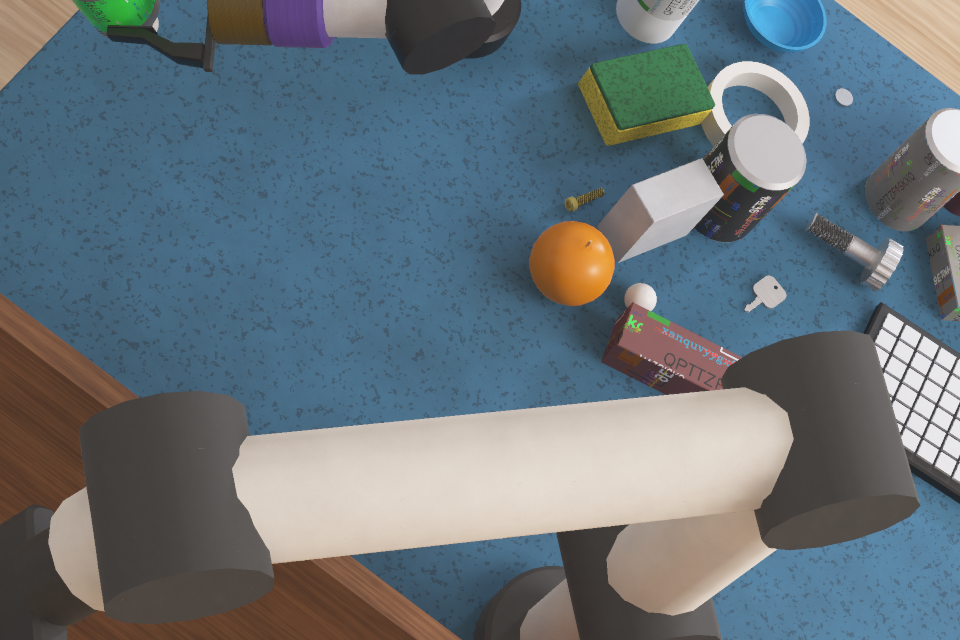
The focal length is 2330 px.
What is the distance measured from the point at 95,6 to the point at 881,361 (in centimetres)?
77.9

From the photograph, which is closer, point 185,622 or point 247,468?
point 247,468

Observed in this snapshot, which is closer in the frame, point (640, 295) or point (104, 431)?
point (104, 431)

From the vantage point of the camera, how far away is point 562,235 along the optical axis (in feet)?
6.365

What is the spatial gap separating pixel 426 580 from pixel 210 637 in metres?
0.192

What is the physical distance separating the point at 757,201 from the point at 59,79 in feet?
1.959

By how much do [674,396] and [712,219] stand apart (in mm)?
636

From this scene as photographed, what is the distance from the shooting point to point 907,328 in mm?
2075

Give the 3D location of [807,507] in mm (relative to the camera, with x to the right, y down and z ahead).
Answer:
(196, 112, 1389)

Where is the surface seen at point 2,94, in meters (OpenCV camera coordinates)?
(-0.388, -0.183, 1.888)

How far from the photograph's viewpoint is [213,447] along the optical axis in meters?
1.327

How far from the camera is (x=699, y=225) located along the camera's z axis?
205.1 centimetres

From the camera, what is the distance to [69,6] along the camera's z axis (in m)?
2.988

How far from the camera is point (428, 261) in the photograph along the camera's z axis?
1958 mm

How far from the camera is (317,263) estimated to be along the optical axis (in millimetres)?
1921

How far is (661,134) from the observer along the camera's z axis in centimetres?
209.5

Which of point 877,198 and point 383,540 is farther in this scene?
point 877,198
